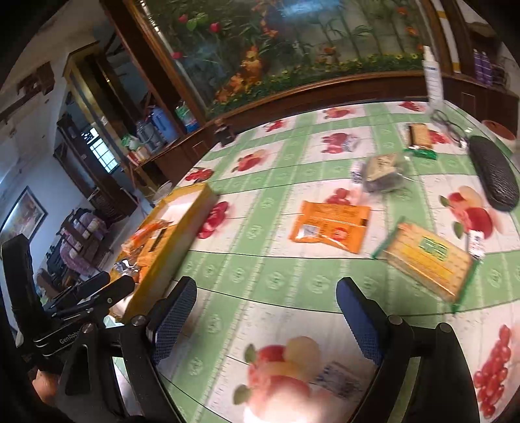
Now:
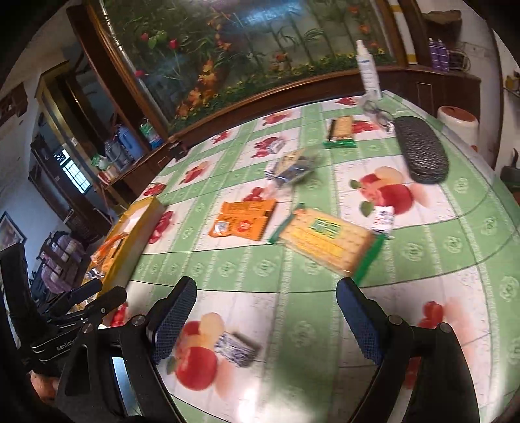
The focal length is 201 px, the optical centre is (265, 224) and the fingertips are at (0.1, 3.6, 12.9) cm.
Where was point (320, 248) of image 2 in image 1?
[431, 270]
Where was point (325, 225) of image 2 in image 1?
[433, 245]
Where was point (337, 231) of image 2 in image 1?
[445, 254]
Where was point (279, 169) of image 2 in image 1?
[376, 173]
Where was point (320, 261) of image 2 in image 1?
[428, 283]
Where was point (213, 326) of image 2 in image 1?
[304, 353]
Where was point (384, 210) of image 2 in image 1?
[477, 235]
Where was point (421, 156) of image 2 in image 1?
[502, 185]
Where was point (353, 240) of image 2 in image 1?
[458, 265]
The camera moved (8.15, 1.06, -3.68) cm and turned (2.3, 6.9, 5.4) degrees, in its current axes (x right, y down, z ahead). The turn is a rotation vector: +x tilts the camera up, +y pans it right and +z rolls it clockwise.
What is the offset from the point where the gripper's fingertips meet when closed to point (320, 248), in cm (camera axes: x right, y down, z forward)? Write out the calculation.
Match in image 1: (431, 270)
Lens distortion: too large to triangulate
Depth by eye ≈ 17.6 cm
Right of the camera ≈ 5.0 cm
Down from the camera ≈ 2.3 cm
From the fingertips = (right, down, depth) - fingertips = (5.0, 2.3, 17.6) - (0.1, 3.6, 12.9) = (4.9, -1.3, 4.7) cm
Between the fingers? no
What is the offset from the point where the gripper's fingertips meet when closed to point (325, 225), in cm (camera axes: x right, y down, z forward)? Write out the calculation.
Match in image 1: (433, 245)
Lens distortion: too large to triangulate
Depth by eye ≈ 19.0 cm
Right of the camera ≈ 5.9 cm
Down from the camera ≈ 0.1 cm
From the fingertips = (right, down, depth) - fingertips = (5.9, 0.1, 19.0) - (0.1, 3.6, 12.9) = (5.8, -3.5, 6.1) cm
Between the fingers? no
